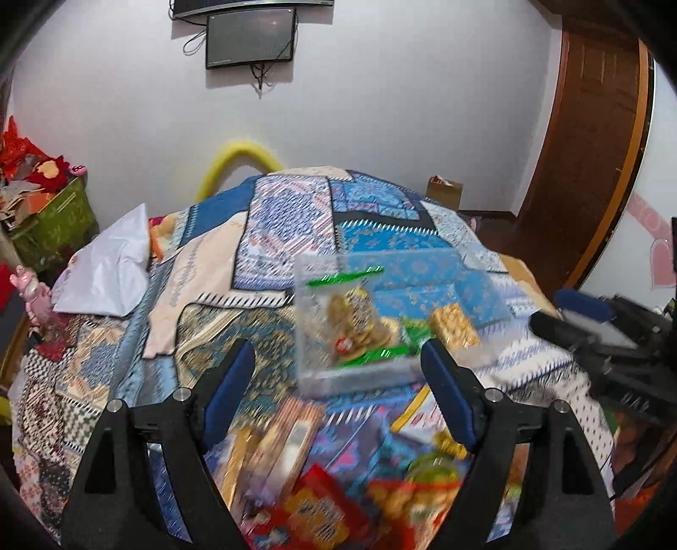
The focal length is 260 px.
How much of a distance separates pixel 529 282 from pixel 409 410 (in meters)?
0.398

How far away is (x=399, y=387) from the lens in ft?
0.884

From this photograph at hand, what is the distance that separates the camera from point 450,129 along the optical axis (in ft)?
4.311

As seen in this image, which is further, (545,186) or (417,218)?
(545,186)

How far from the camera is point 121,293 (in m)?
0.523

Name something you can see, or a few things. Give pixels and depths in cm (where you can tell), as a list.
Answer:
- white pillow (110,267)
- wooden door (593,140)
- golden snack pack (453,326): 29.6 cm
- clear plastic box (309,372)

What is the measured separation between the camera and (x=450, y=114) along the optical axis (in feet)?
4.078

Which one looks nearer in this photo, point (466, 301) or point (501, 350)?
point (501, 350)

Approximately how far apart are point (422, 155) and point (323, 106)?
26.34 inches

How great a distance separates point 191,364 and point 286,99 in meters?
1.207

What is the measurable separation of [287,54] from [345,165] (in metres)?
0.690

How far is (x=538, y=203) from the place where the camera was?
62.84 inches

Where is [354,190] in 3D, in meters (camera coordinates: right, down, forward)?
(0.034, -0.183, 0.552)

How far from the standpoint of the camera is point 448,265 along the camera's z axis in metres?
0.418

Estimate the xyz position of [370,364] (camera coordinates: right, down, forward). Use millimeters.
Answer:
(28, 83, 225)

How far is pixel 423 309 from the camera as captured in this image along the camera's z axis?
360mm

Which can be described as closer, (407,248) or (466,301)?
(466,301)

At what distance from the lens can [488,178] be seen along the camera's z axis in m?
1.634
